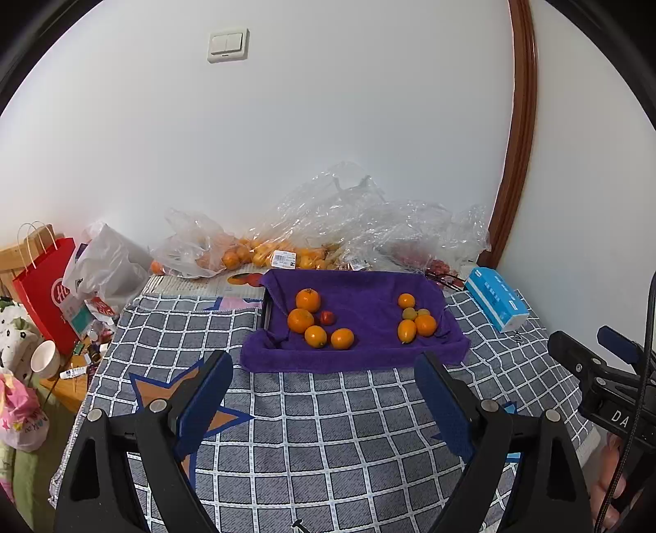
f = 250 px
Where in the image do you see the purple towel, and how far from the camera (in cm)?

(361, 295), 49.6 centimeters

